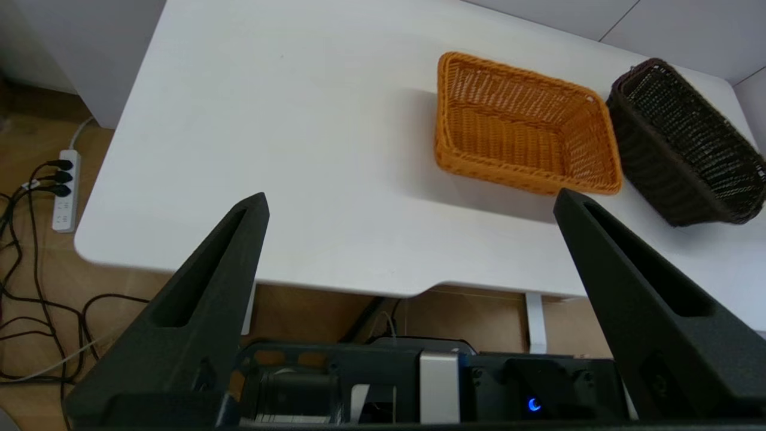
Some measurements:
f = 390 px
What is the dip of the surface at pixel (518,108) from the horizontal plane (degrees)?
about 77 deg

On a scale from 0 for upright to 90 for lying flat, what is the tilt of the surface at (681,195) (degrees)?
about 17 deg

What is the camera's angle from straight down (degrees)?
about 28 deg

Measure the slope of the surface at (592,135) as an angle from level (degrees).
about 84 deg

